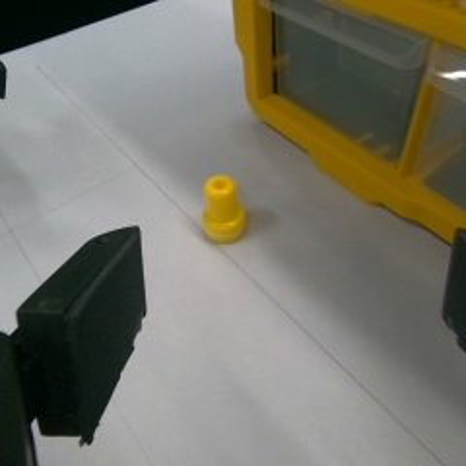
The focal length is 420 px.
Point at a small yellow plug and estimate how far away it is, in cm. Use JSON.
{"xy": [224, 208], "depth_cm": 23.5}
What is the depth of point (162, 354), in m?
0.212
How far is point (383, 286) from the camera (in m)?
0.230
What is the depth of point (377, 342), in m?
0.209
